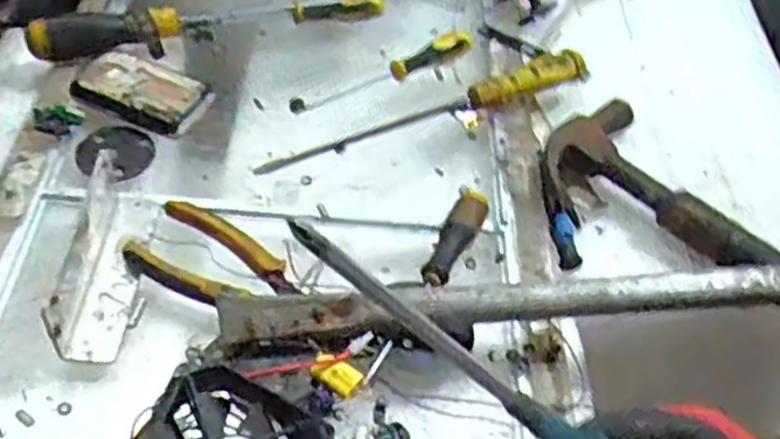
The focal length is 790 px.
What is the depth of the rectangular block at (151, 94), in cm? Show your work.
Edges: (82, 69), (202, 117)
Real size across the view ≈ 10.1 cm
Apparent size = √((202 - 82)² + (117 - 69)²) = 129 px
Distance = focal length · real size / apparent size = 790 · 10.1 / 129 = 61.9 cm
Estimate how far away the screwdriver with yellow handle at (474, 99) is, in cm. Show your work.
Edges: (251, 171), (586, 63)
Real size across the view ≈ 28.3 cm
Apparent size = √((586 - 251)² + (171 - 63)²) = 352 px
Distance = focal length · real size / apparent size = 790 · 28.3 / 352 = 63.5 cm
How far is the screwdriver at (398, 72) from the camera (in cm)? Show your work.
Edges: (292, 113), (471, 37)
Real size across the view ≈ 16.3 cm
Apparent size = √((471 - 292)² + (113 - 37)²) = 194 px
Distance = focal length · real size / apparent size = 790 · 16.3 / 194 = 66.4 cm
